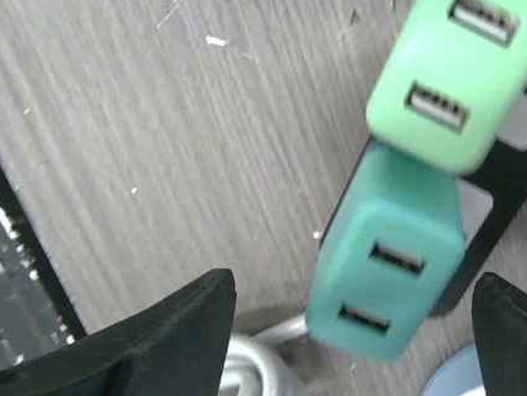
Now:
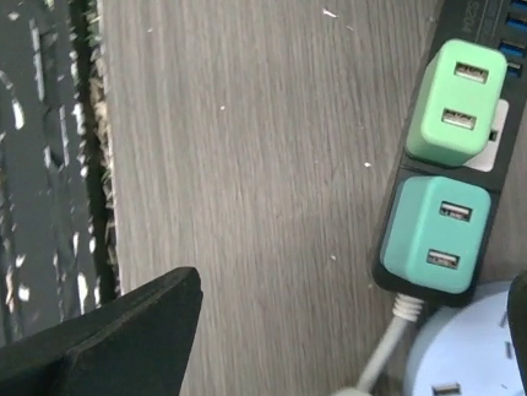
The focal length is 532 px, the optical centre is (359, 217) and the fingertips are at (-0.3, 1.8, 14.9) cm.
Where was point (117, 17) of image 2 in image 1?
out of view
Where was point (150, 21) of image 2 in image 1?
[21, 100]
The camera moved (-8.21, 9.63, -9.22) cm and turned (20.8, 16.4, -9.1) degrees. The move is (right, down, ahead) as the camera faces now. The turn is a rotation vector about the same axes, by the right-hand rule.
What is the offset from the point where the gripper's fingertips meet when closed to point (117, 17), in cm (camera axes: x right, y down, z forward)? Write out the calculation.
Match in image 1: out of view, so can't triangulate
Depth ≈ 26.4 cm
Right of the camera ≈ -12.2 cm
Down from the camera ≈ -10.0 cm
From the fingertips = (right, down, depth) − fingertips = (-12.2, -10.0, 26.4) − (-0.3, 1.8, 14.9) = (-11.9, -11.8, 11.5) cm
Between the fingers? no
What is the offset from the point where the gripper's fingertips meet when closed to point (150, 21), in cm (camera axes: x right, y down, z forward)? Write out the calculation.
Match in image 1: (21, 100)
Lens distortion: small
Corrected for the turn = (21, 100) rotated by (-20.8, -16.4, 9.1) degrees = (-214, 213)
Shift in x = -214 − 150 = -364 px
Pixels from centre = -214 − 359 = -573 px
Depth = (focal length × move right − pixels from centre × move ahead) / shift = (532 × (-8.21) − (-573) × (-9.22)) / (-364) = (-4367.72 − 5283.06) / (-364) = -9650.78 / (-364) = 26.5 cm
Right of the camera = (x − centre x) × depth / focal length = (150 − 359) × 26.5 / 532 = -10.4 cm
Down from the camera = (y − centre y) × depth / focal length = (21 − 217) × 26.5 / 532 = -9.8 cm
From the fingertips = (right, down, depth) − fingertips = (-10.4, -9.8, 26.5) − (-0.3, 1.8, 14.9) = (-10.1, -11.6, 11.6) cm
Between the fingers? no
